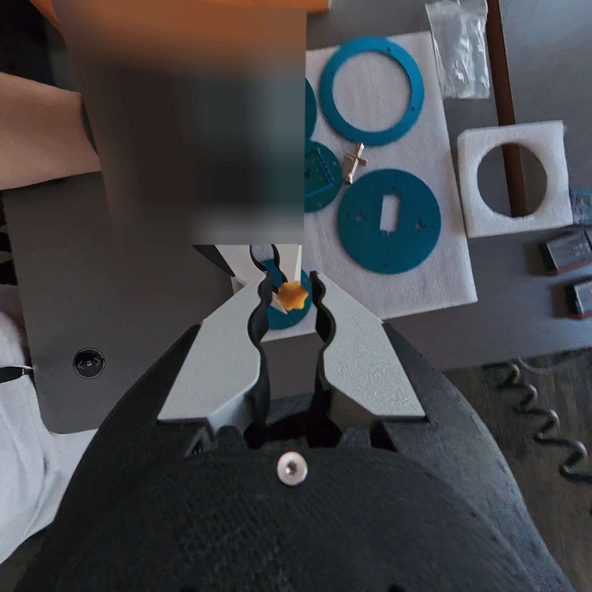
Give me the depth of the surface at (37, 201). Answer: 0.280 m
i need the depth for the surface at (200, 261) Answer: 0.286 m
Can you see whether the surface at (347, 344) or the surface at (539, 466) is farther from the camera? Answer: the surface at (539, 466)
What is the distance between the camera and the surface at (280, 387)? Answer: 0.290 m
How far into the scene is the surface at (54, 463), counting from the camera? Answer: 0.287 m
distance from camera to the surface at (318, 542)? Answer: 0.041 m
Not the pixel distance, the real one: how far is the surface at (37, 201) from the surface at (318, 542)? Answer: 0.407 m
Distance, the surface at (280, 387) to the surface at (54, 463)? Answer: 0.275 m
